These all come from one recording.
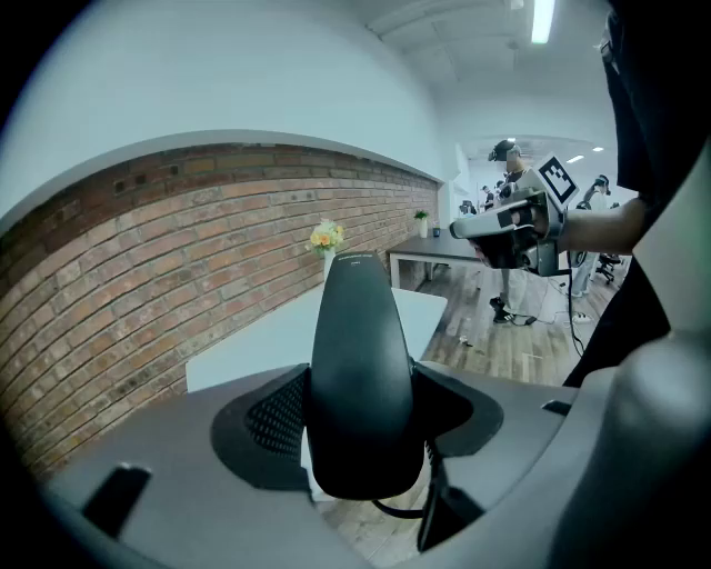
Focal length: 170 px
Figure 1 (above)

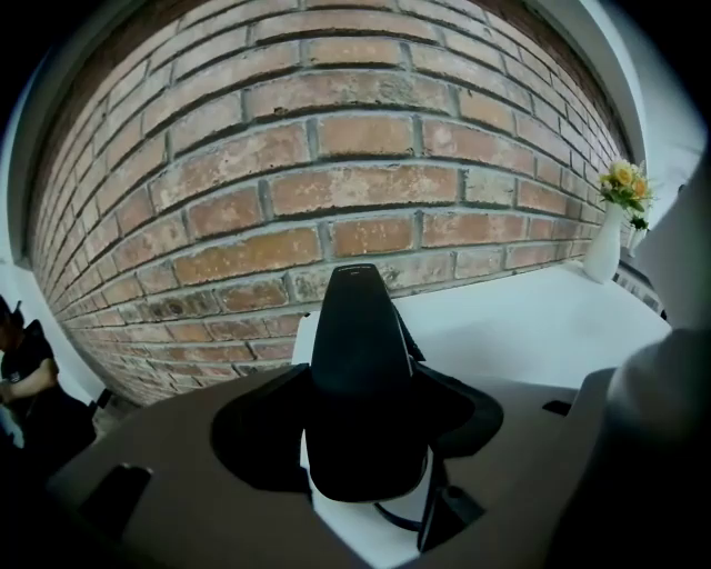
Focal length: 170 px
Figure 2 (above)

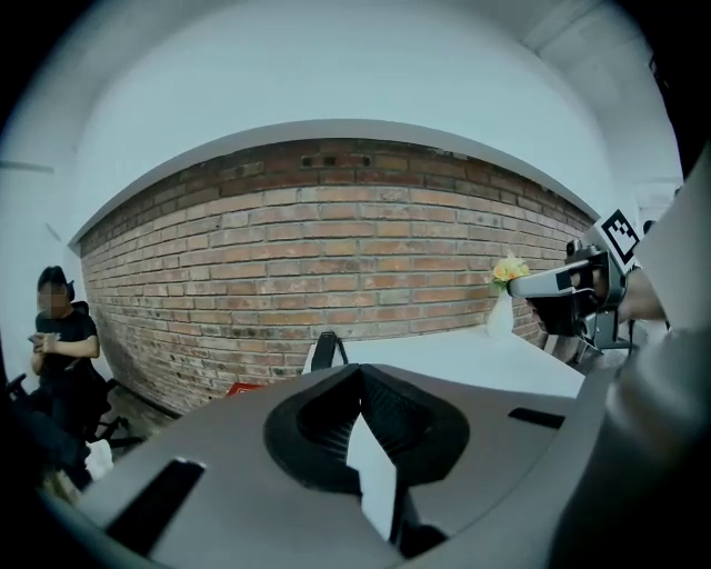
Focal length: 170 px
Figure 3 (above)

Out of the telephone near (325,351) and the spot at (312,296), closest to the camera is the telephone near (325,351).
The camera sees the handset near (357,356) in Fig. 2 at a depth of 10 cm.
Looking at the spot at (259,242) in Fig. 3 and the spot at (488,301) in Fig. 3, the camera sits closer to the spot at (259,242) in Fig. 3.
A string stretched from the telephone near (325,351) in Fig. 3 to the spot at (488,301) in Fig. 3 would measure 68 cm.
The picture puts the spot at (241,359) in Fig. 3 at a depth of 58 cm.
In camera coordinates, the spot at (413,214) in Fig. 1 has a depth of 167 cm.
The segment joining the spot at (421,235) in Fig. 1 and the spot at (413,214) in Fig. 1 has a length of 27 cm.
